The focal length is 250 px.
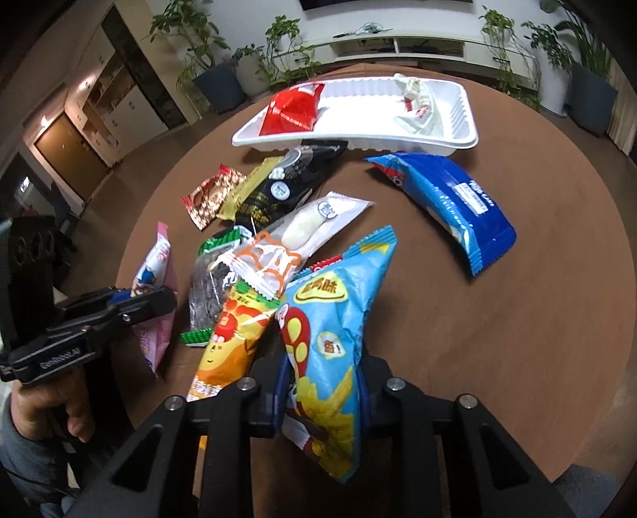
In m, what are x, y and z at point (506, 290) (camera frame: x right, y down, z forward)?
(0.117, 0.009, 0.119)

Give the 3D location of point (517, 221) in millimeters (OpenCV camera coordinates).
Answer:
(152, -42, 137)

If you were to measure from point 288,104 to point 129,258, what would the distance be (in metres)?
0.308

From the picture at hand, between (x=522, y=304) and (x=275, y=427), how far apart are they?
149 millimetres

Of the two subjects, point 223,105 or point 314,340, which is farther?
point 223,105

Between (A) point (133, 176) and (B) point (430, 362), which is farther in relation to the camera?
(A) point (133, 176)

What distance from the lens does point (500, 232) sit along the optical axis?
12.7 cm

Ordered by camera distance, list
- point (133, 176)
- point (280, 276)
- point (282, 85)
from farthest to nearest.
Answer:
1. point (133, 176)
2. point (282, 85)
3. point (280, 276)

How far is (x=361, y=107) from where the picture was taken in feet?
0.921

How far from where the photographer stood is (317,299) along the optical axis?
0.287 feet

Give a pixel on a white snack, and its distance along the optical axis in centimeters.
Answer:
[315,223], 16.9 centimeters

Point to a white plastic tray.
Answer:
[458, 136]

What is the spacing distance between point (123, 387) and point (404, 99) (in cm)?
47.0

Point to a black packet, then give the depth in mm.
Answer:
(279, 187), 178 mm

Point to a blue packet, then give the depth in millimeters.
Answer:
(450, 203), 133 millimeters

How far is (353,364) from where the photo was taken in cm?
8.0

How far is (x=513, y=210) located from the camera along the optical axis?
0.468 ft

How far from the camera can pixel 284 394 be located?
78 mm

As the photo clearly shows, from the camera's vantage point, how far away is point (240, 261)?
0.147 metres

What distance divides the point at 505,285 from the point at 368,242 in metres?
0.098

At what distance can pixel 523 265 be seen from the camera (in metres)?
0.121
